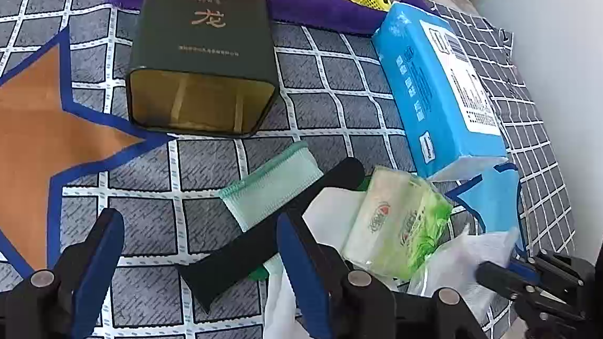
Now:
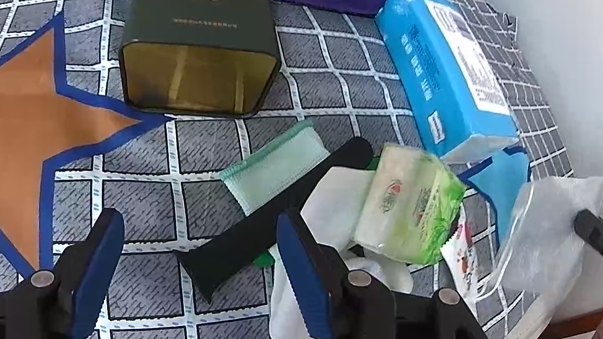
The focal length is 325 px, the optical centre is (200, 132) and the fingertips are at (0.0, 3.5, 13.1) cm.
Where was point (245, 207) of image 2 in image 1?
[243, 224]
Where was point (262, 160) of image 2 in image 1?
[259, 179]
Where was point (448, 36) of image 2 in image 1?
[442, 58]
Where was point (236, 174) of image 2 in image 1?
[234, 193]
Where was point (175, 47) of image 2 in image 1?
[180, 74]
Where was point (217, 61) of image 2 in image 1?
[218, 83]
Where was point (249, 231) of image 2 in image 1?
[246, 246]
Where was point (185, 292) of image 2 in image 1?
[185, 302]
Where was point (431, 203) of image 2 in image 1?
[417, 224]
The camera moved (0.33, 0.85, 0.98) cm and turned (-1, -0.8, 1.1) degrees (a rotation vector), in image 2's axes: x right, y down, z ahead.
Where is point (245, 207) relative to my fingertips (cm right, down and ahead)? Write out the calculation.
In image 1: (243, 224)
Lens distortion: too large to triangulate
Depth ≈ 17.1 cm
Right of the camera = (x - centre x) × depth / focal length = (245 - 200) × 17.1 / 325 = 2.4 cm
Down from the camera = (y - centre y) × depth / focal length = (207 - 132) × 17.1 / 325 = 3.9 cm
From the fingertips = (right, down, depth) - fingertips = (2.4, 3.9, 17.1) - (0.0, 3.5, 13.1) = (2.4, 0.4, 4.0) cm
Would the fingertips close on that exact spot? no
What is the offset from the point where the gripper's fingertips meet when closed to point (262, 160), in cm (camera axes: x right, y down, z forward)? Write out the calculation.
In image 1: (259, 179)
Lens distortion: too large to triangulate
Depth ≈ 18.3 cm
Right of the camera = (x - centre x) × depth / focal length = (262 - 200) × 18.3 / 325 = 3.5 cm
Down from the camera = (y - centre y) × depth / focal length = (160 - 132) × 18.3 / 325 = 1.6 cm
From the fingertips = (right, down, depth) - fingertips = (3.5, 1.6, 18.3) - (0.0, 3.5, 13.1) = (3.5, -1.9, 5.2) cm
Would the fingertips close on that exact spot? no
